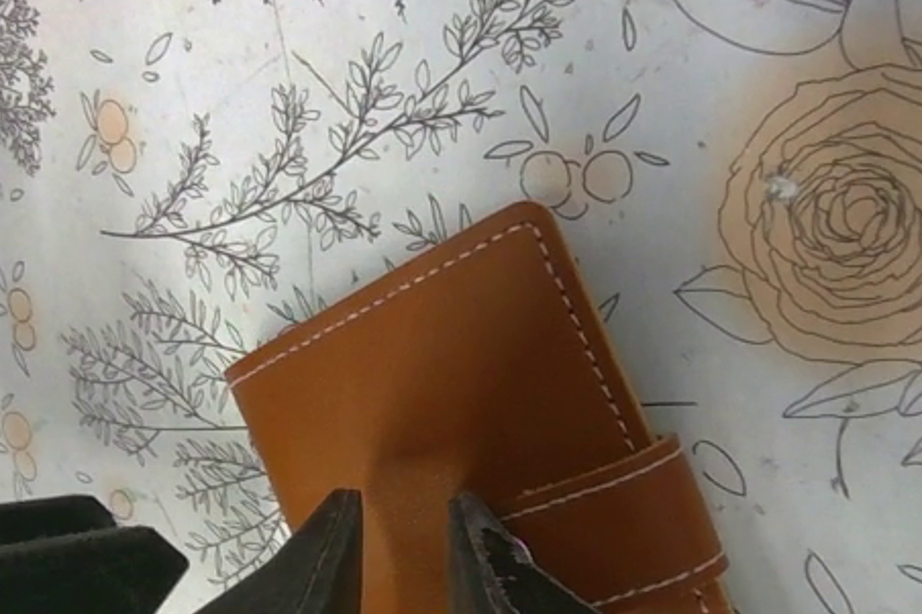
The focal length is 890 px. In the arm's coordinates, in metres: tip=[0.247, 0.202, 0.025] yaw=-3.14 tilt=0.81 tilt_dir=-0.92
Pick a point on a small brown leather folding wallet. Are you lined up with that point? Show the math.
Small brown leather folding wallet: at (445, 388)
Where the gripper would land if lowered vertically: (420, 501)
Offset right in the picture ≈ 0.005 m
Offset up in the picture ≈ 0.020 m
Picture right, in the arm's axes = (cos(yaw), sin(yaw)) = (cos(-3.14), sin(-3.14)) = (-1.000, -0.002)
Picture up, in the arm's axes = (-sin(yaw), cos(yaw)) = (0.002, -1.000)
Move = offset right × picture right + offset up × picture up = 0.005 × (-1.000, -0.002) + 0.020 × (0.002, -1.000) = (-0.005, -0.020) m
Target = tip + move = (0.247, 0.202) + (-0.005, -0.020) = (0.242, 0.182) m
Length of the move = √((-0.005)² + (-0.020)²) = 0.021 m
Lined up (within 0.02 m)? 0.021 ≥ 0.02, so no
